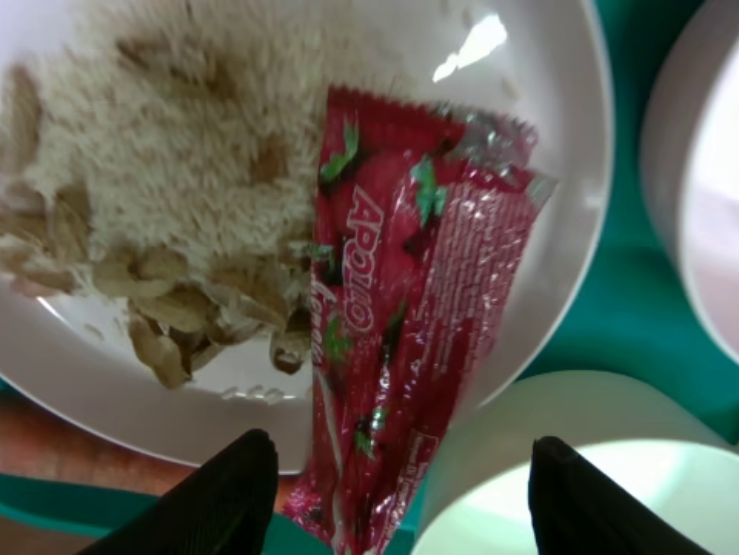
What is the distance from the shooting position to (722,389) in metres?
0.171

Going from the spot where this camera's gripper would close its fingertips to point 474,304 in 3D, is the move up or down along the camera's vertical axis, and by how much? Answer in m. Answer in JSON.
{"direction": "up", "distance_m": 0.027}

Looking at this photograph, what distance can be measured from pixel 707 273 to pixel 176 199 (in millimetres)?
146

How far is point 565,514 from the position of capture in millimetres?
74

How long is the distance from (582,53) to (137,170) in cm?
11.2

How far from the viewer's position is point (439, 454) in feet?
0.540

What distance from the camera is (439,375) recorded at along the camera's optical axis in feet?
0.405

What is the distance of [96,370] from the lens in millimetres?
166

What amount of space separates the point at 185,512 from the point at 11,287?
12.8 cm

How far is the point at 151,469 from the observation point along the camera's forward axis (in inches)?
6.66

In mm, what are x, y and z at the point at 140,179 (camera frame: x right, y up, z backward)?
(-58, 25, -132)

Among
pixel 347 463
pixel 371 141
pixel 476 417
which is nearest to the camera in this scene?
pixel 371 141

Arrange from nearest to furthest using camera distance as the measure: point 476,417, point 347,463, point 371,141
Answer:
point 371,141
point 347,463
point 476,417

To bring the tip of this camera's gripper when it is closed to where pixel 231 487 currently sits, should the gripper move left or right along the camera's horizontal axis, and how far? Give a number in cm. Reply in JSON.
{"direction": "left", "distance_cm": 2.6}

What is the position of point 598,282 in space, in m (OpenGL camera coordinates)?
(0.073, -0.002, -0.155)

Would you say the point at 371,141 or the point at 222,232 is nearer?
the point at 371,141

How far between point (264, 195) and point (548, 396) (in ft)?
0.337

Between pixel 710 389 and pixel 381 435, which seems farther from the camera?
pixel 710 389

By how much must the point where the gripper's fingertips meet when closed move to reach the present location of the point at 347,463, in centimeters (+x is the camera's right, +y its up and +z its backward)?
(-1.2, -1.5, -3.6)

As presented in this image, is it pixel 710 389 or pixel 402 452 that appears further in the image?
pixel 710 389

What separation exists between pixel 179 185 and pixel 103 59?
0.035m

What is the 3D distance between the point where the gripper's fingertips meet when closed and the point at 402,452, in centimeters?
3.5

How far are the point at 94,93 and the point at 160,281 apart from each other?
50 mm

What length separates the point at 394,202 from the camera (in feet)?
0.359

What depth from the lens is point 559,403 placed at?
14.6 cm

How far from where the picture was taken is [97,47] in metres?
0.127

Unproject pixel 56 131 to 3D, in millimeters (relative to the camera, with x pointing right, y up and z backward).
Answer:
(-81, 38, -135)
